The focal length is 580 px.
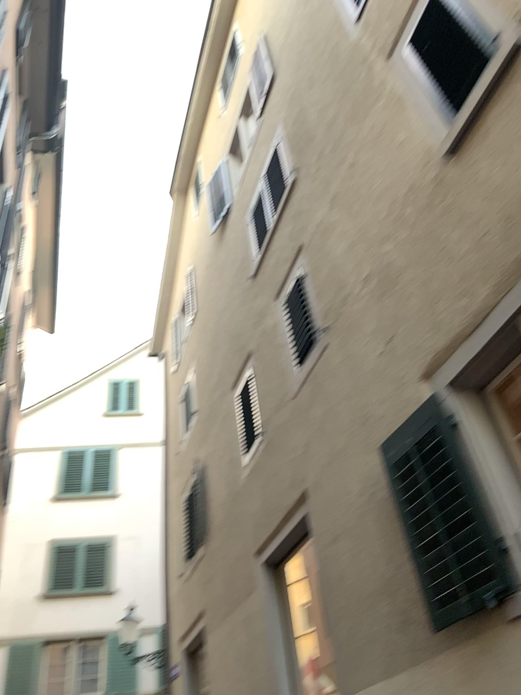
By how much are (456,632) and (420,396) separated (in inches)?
62.7

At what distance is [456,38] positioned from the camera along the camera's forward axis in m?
4.41

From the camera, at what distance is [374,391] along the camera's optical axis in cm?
495

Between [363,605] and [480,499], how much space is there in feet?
5.76

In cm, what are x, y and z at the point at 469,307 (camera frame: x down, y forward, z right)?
(-27, 399, 142)

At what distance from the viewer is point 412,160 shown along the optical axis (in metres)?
4.84

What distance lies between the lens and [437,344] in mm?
4273

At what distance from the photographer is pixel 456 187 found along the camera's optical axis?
4254mm

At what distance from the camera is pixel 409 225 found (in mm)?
4750

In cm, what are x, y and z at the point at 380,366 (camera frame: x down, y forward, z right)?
(17, 492, 100)

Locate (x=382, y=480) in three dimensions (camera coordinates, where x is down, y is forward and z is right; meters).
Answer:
(1.09, 4.71, 0.98)

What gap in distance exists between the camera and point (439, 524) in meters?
3.87

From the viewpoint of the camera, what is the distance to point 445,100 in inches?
179

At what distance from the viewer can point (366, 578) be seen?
481 cm
